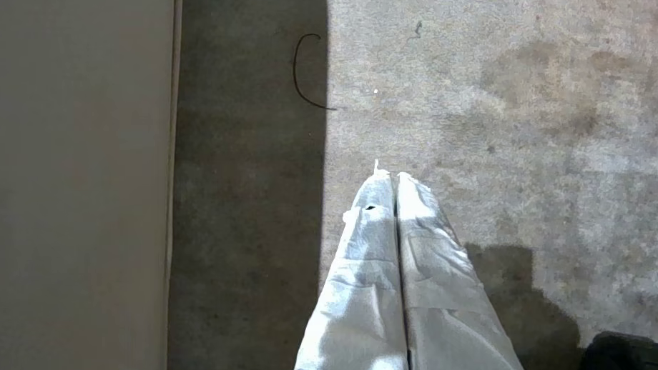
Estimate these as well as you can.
Guess how far the spot at (229, 73) is from the lens. Report lengths in cm. Number only. Answer: 56.1
How far is the spot at (583, 368) from me, looking through this camera, in cm? Number only. Answer: 53.5
Distance from the spot at (449, 48) to the spot at (555, 24), in cm? Number only. Answer: 13.1
i need the depth for the spot at (278, 33)
Report lengths in cm. Number only. Answer: 56.1
So how far away from us is the spot at (449, 48) in this picture, in cm? Number only. Answer: 55.6
how far apart the spot at (182, 302) and the spot at (642, 111)
Report lengths in cm. Number only. Answer: 60.2
